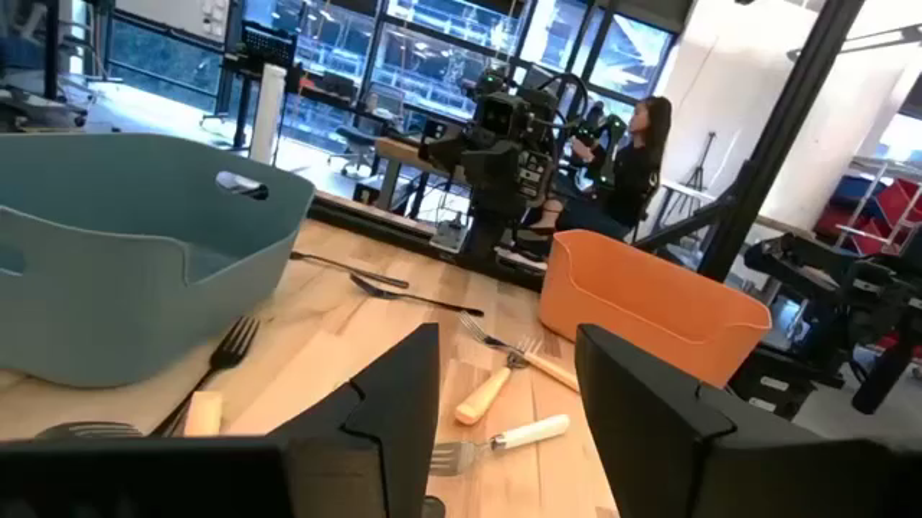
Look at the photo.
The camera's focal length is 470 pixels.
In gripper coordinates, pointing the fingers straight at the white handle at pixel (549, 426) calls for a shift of 5.9 cm right and 20.7 cm down.
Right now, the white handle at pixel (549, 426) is 31.1 cm from the gripper tips.
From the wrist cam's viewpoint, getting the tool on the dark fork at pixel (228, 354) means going down.
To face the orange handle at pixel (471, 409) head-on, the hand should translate 0.6 cm left and 18.8 cm down.
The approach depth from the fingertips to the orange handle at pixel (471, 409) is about 22.2 cm.
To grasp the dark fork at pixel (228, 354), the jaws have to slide left.
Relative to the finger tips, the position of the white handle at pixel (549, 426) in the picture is lower.
